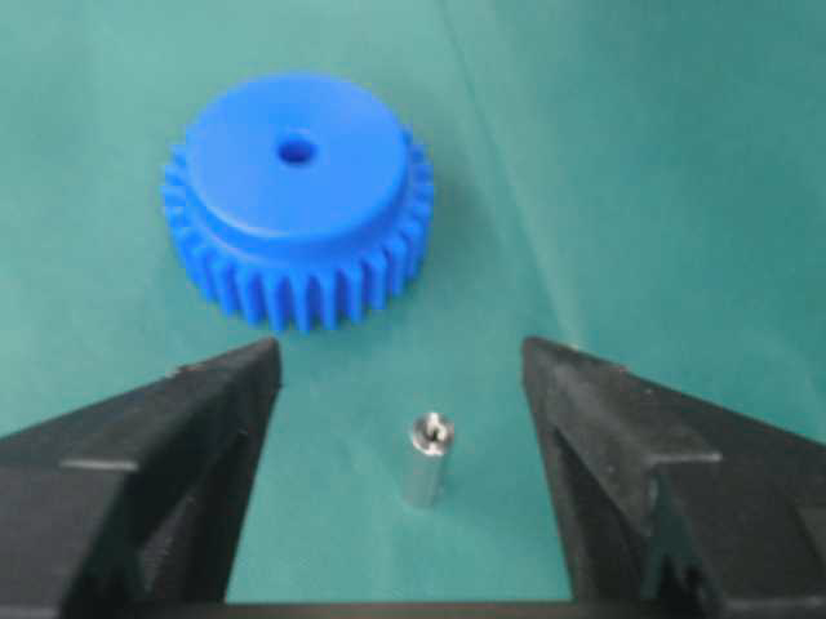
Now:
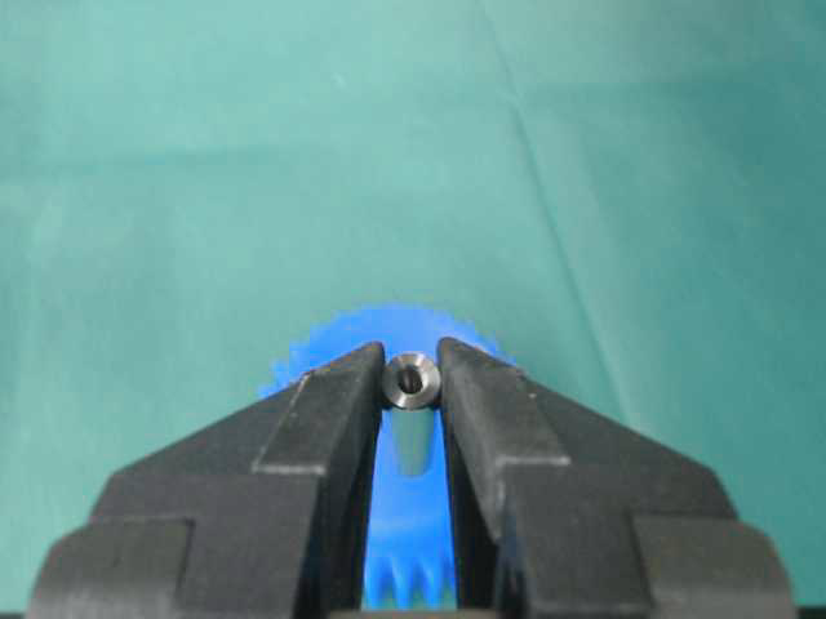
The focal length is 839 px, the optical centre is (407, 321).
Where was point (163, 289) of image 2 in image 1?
[98, 138]
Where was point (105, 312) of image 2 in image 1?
[43, 158]
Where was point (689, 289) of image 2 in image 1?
[573, 138]
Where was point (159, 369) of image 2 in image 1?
[91, 201]
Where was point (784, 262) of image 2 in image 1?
[656, 118]
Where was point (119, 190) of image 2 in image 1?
[60, 61]
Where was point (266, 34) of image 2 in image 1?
out of view
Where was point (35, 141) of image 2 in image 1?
out of view
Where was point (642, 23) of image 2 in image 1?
out of view
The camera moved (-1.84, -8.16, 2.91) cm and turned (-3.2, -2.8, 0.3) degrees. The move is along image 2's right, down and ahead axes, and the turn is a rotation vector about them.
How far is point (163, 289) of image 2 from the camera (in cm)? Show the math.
In image 1: (98, 138)
Lens distortion: small
Corrected for the turn = (98, 138) rotated by (3.2, 2.8, -0.3) degrees = (139, 93)
Parallax in y = 93 - 289 = -196 px
Pixels from centre = 93 - 321 = -228 px
Depth = (focal length * move down - pixels from centre * move ahead) / parallax = (839 * (-8.16) - (-228) * 2.91) / (-196) = (-6846.24 - (-663.48)) / (-196) = -6182.76 / (-196) = 31.5 cm
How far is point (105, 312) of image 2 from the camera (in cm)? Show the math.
In image 1: (43, 158)
Lens distortion: small
Corrected for the turn = (43, 158) rotated by (3.2, 2.8, -0.3) degrees = (86, 114)
Parallax in y = 114 - 312 = -198 px
Pixels from centre = 114 - 321 = -207 px
Depth = (focal length * move down - pixels from centre * move ahead) / parallax = (839 * (-8.16) - (-207) * 2.91) / (-198) = (-6846.24 - (-602.37)) / (-198) = -6243.87 / (-198) = 31.5 cm
